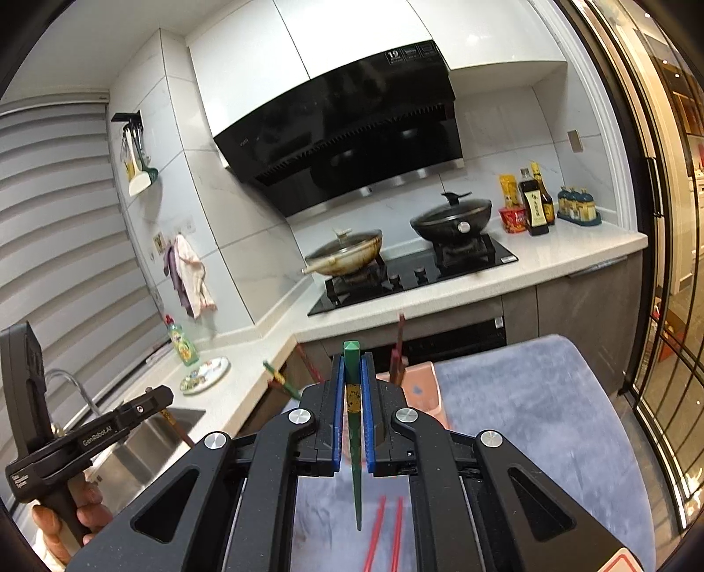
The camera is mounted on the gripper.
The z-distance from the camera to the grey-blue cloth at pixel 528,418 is 33.8 cm.
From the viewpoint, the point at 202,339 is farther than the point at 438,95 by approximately 32.1 cm.
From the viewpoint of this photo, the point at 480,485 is 5.3 cm away.
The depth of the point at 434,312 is 77.1 cm.
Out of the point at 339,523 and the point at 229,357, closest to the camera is the point at 339,523.
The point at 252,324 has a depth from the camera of 93.6 cm.
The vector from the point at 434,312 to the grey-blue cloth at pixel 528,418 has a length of 45.9 cm.
